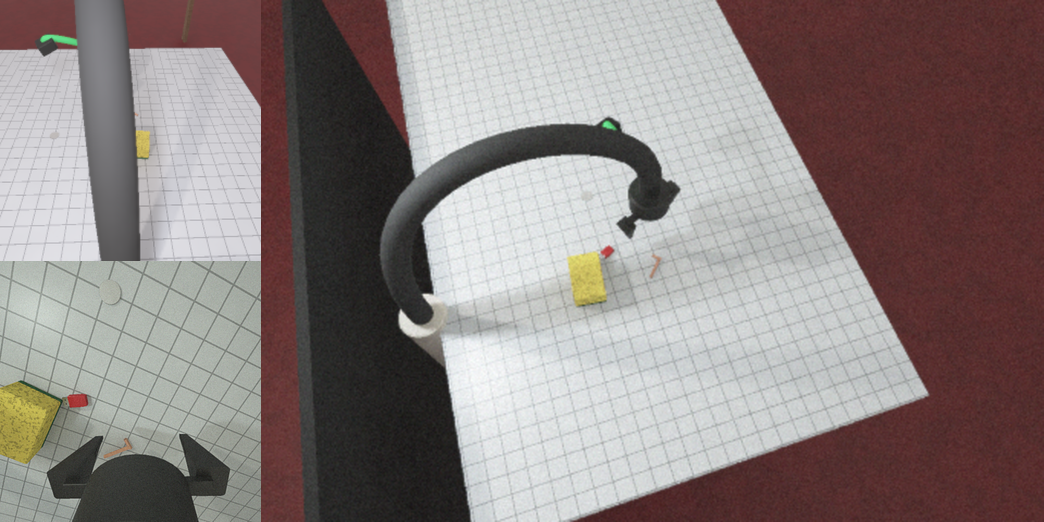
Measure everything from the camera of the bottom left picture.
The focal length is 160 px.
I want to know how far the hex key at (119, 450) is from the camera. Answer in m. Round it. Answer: 0.26
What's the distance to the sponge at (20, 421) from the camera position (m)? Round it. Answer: 0.22
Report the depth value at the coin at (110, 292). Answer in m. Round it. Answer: 0.19
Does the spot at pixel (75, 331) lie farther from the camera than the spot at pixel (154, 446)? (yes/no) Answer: No
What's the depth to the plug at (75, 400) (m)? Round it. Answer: 0.24
